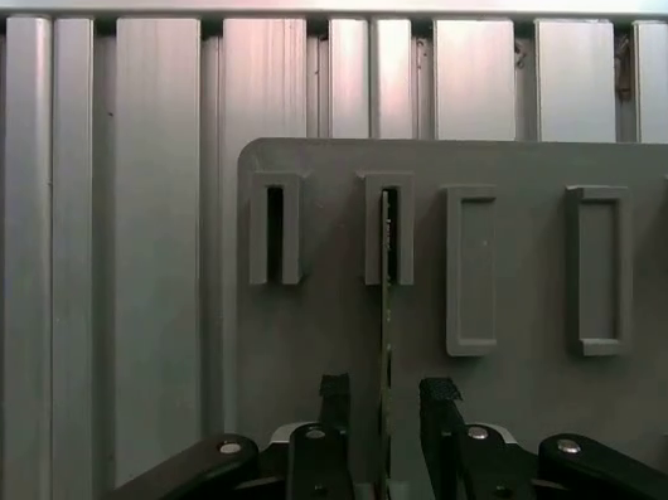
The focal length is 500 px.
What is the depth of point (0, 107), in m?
0.185
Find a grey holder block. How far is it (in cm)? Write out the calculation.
Position in the image: (598, 209)
Opposite edges: (599, 187), (599, 355)
Size in pixels = 355 - 187 = 168 px
Actual size ≈ 5.8 cm
Depth = focal length * actual size / size in pixels = 500 * 5.8 / 168 = 17.3 cm
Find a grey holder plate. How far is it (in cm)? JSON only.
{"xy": [547, 292], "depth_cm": 18.1}
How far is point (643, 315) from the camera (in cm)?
18.3
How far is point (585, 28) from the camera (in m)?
0.192
